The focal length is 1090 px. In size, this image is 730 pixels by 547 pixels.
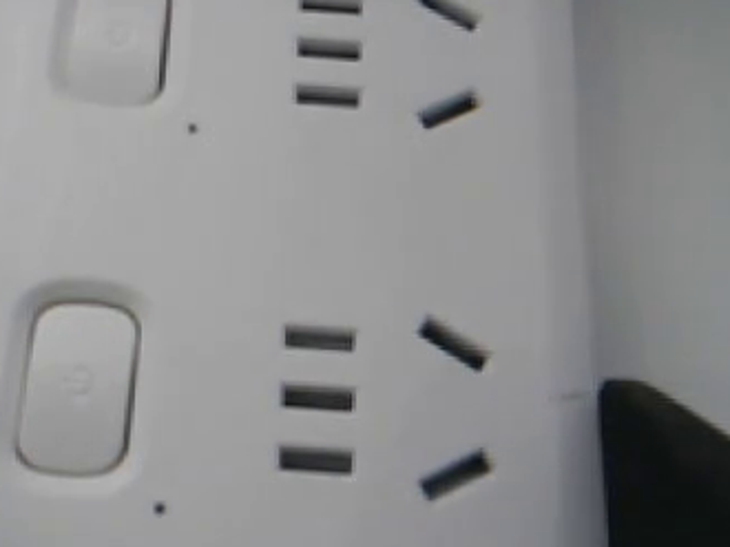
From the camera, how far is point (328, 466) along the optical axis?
106mm

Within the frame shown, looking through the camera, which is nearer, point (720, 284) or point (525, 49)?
point (525, 49)

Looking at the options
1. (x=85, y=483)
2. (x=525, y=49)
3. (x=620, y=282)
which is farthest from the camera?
(x=620, y=282)

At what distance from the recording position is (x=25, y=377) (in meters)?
0.105

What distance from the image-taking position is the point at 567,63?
5.02 inches

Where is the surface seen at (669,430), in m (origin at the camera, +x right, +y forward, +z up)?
(0.029, 0.110, -0.015)

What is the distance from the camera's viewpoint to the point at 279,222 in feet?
0.366

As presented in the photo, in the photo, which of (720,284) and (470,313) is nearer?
(470,313)

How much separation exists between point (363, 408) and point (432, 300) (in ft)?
0.044

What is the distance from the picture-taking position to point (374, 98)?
0.390ft

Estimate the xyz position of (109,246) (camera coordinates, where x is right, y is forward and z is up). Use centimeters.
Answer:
(-2.6, 10.8, 0.3)

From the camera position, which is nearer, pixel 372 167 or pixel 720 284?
pixel 372 167

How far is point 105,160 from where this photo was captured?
11.1cm

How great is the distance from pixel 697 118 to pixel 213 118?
3.50 inches

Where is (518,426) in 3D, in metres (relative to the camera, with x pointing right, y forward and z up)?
(0.015, 0.110, -0.015)

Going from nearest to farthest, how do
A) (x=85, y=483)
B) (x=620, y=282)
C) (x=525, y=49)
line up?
(x=85, y=483), (x=525, y=49), (x=620, y=282)

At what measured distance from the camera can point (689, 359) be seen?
0.160m

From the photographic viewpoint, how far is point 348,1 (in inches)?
4.85

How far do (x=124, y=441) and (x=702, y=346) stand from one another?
9.0 cm

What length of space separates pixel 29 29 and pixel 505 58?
0.174ft

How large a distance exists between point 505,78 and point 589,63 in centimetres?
5.4

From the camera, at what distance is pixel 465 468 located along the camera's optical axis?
0.359ft
